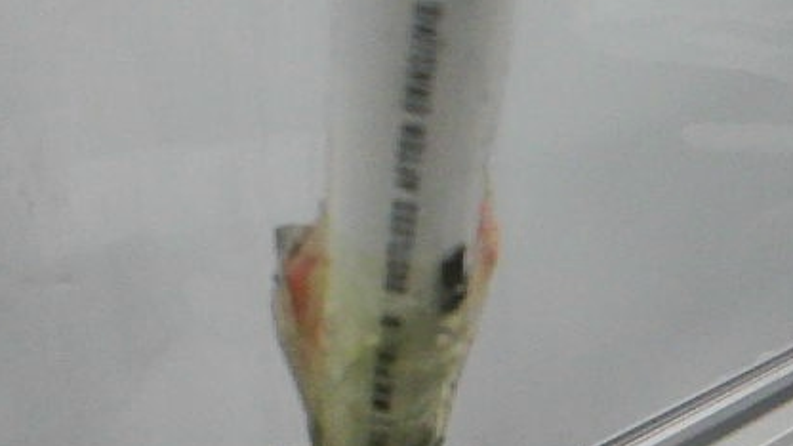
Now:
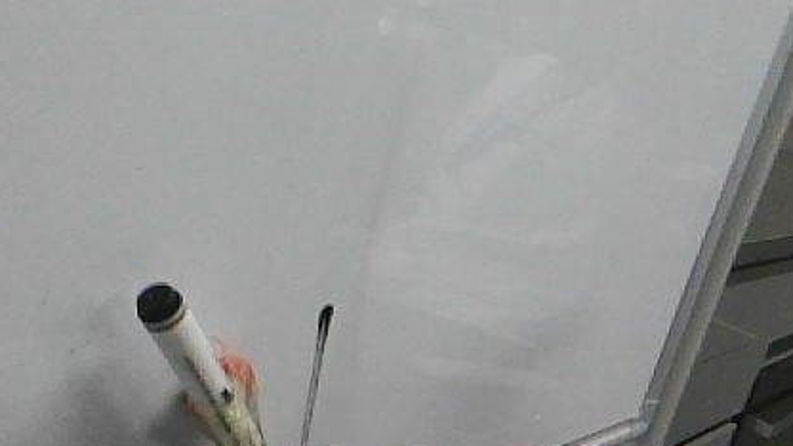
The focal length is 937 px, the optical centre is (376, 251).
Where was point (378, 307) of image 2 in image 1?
[524, 153]
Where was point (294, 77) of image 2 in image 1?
out of view
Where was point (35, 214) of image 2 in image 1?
out of view
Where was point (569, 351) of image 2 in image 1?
out of view
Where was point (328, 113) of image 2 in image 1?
out of view
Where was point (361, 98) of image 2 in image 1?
out of view
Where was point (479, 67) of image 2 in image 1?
out of view
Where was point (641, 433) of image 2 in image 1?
out of view
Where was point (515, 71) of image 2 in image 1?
out of view
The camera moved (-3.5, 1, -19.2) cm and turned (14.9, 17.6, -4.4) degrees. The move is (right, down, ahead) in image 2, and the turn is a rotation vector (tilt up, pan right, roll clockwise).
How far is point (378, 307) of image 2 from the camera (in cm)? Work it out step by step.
Match in image 1: (524, 153)
Lens distortion: small
Without the rotation = (524, 153) rotated by (-14.9, -17.6, 4.4) degrees = (230, 400)
Disparity in x = 230 − 378 = -148 px
Pixels from centre = 230 − 376 = -146 px
Depth = (focal length × move right − pixels from centre × move ahead) ÷ disparity = (937 × (-3.5) − (-146) × (-19.2)) ÷ (-148) = (-3279.5 − 2803.2) ÷ (-148) = -6082.7 ÷ (-148) = 41.1 cm
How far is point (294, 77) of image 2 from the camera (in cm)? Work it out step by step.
Match in image 1: out of view, so can't triangulate
Depth ≈ 31.8 cm
